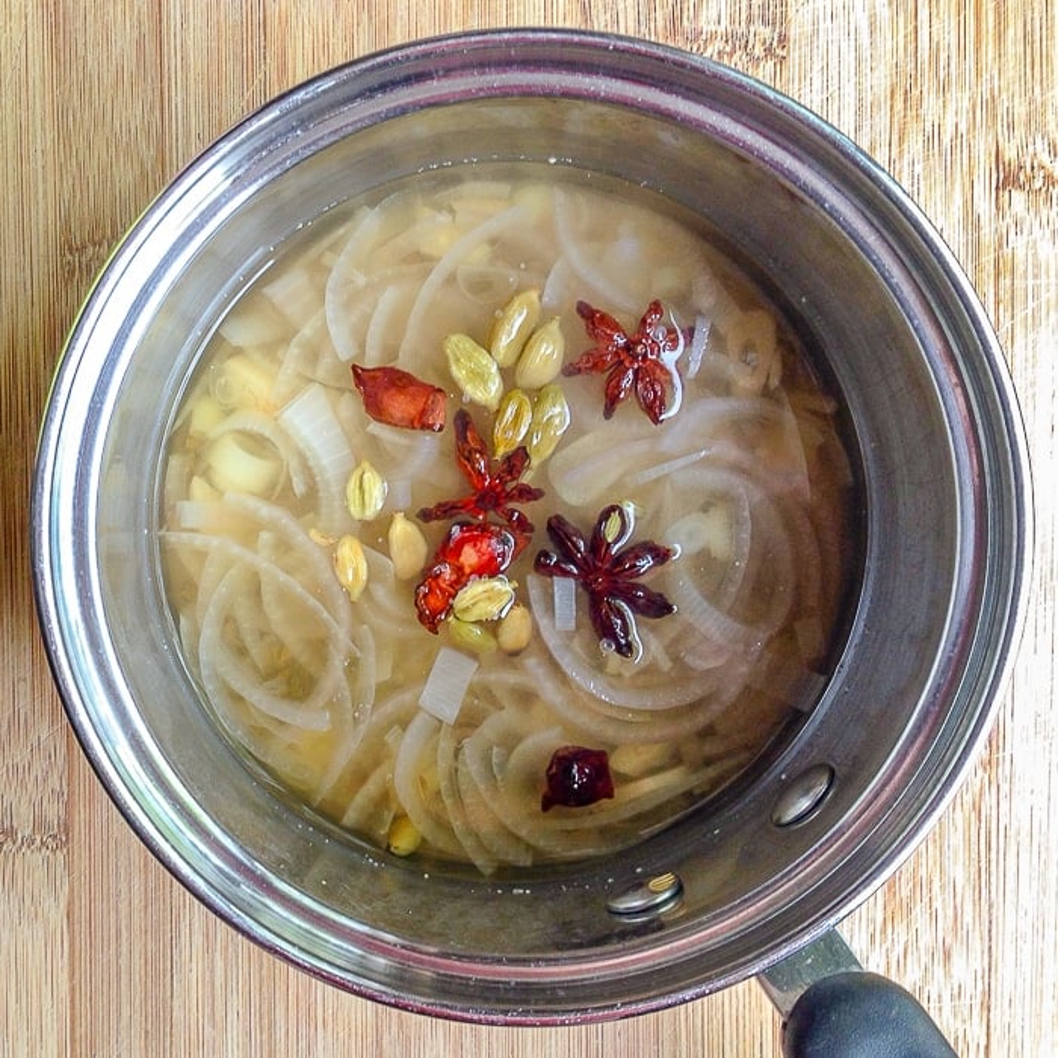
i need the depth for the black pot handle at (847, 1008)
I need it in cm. Estimated at 29.6 centimetres.
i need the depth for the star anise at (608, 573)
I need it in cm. Estimated at 33.9 centimetres.
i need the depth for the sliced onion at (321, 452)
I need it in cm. Estimated at 34.1 centimetres.
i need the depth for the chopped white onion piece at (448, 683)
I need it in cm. Estimated at 34.1 centimetres.
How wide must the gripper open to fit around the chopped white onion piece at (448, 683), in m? Probably around 0.009 metres.
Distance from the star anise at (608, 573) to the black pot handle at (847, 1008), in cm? About 9.6 centimetres apart.
